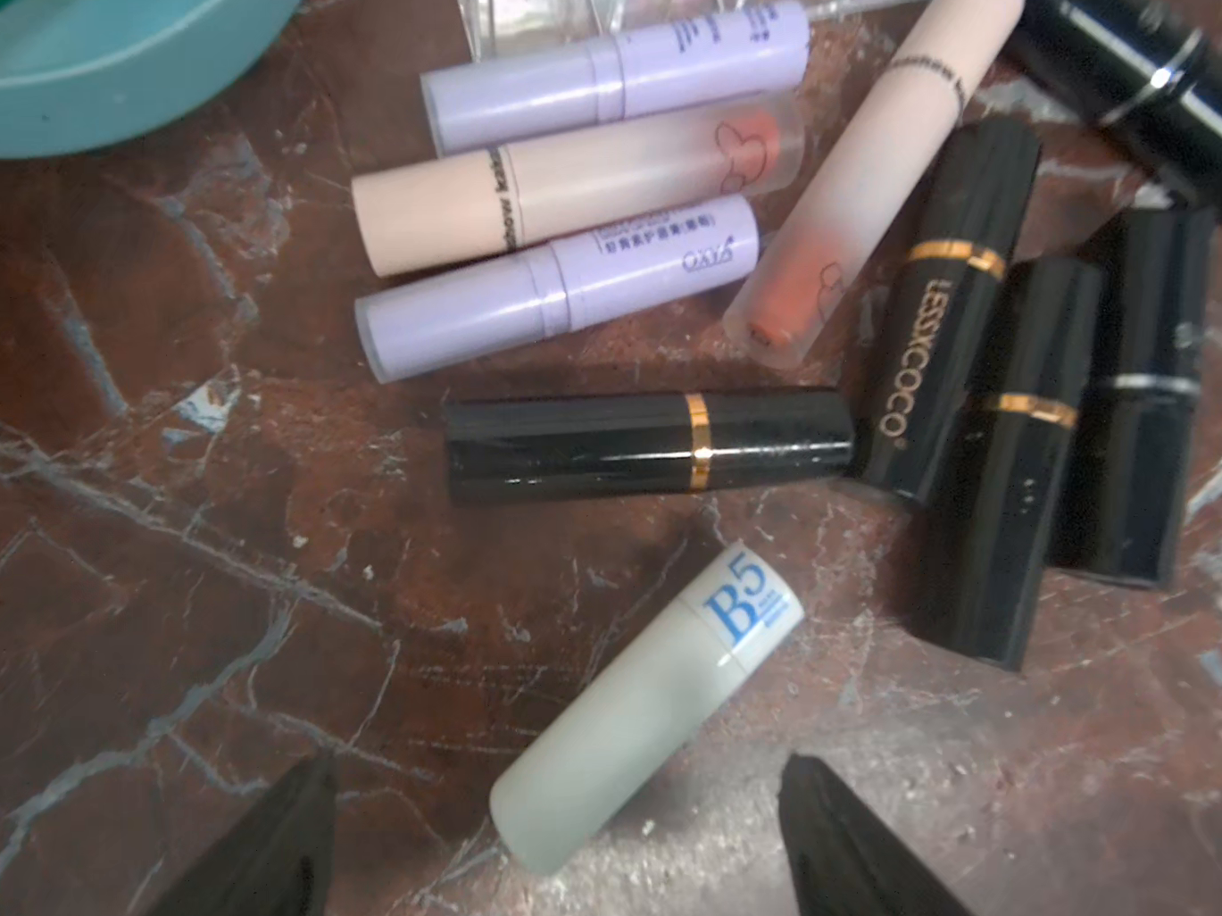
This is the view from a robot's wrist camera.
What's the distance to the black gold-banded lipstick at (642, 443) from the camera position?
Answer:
The depth is 0.114 metres.
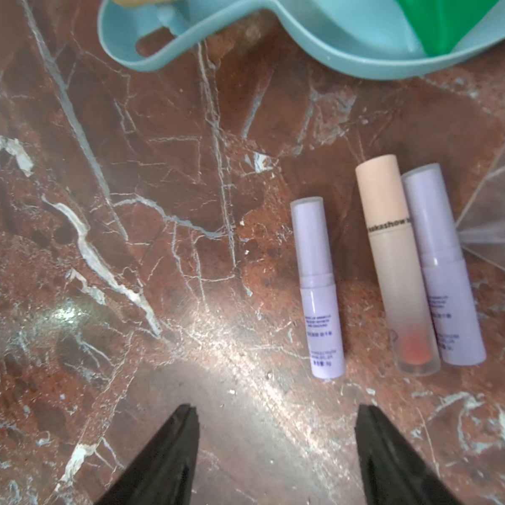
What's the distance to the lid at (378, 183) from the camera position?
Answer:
The depth is 0.125 metres.
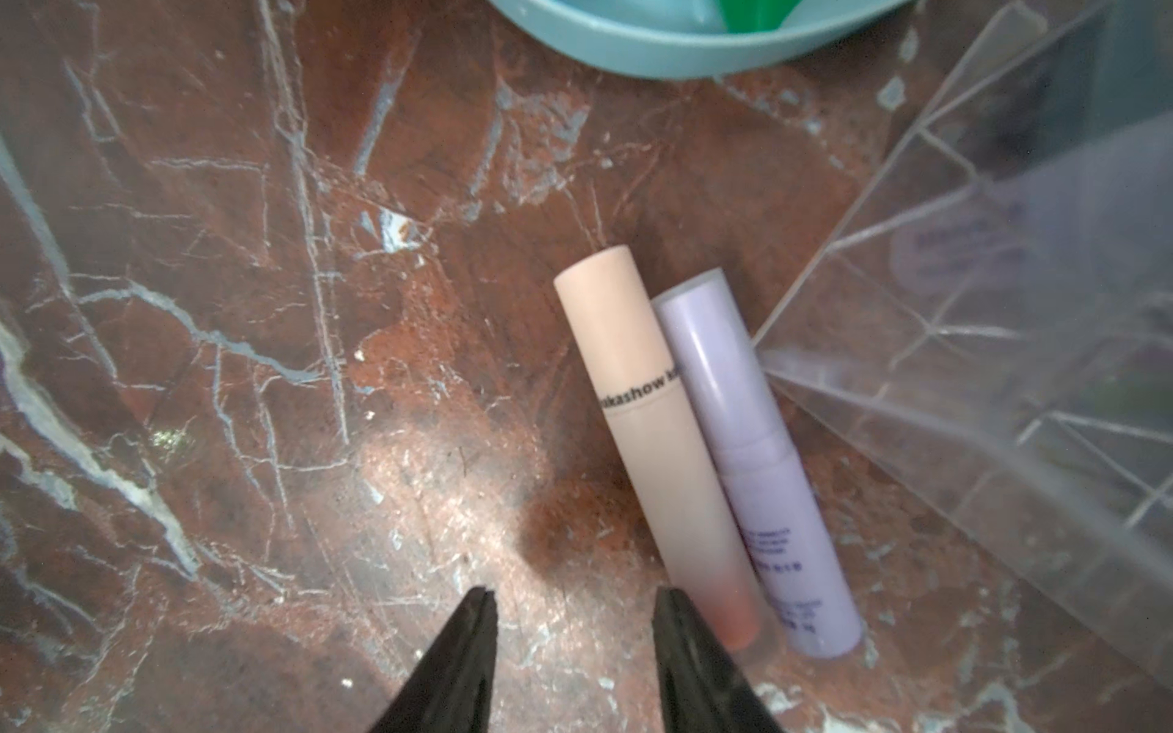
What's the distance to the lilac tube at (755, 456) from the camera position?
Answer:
The depth is 0.087 metres.
